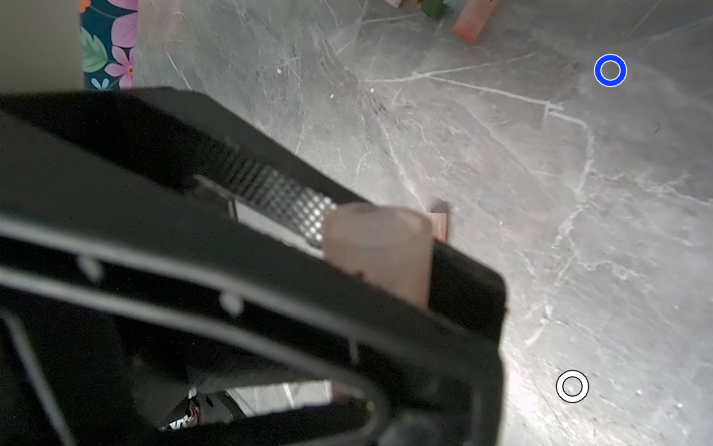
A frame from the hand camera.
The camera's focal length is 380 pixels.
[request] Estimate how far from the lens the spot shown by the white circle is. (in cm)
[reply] The spot shown by the white circle sits about 20.0 cm away.
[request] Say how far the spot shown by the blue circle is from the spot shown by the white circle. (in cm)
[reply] Close to 15.7 cm.
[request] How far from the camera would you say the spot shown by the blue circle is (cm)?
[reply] Around 19.1 cm.
